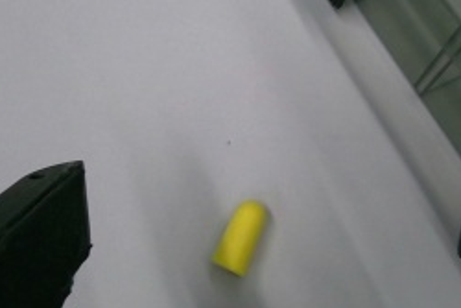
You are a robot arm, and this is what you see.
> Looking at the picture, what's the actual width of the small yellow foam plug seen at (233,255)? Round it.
Just about 1 cm.
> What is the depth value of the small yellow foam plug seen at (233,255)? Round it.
Roughly 13 cm from the viewpoint.
